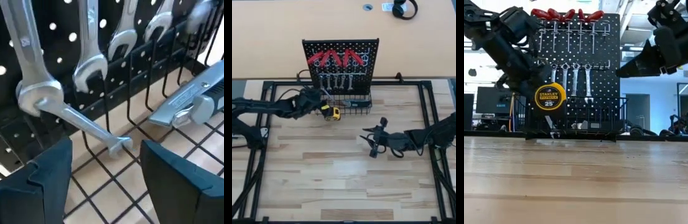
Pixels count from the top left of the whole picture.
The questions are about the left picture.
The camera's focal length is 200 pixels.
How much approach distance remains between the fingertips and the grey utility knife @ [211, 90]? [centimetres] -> 10
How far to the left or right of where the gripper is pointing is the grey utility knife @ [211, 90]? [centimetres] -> right 11
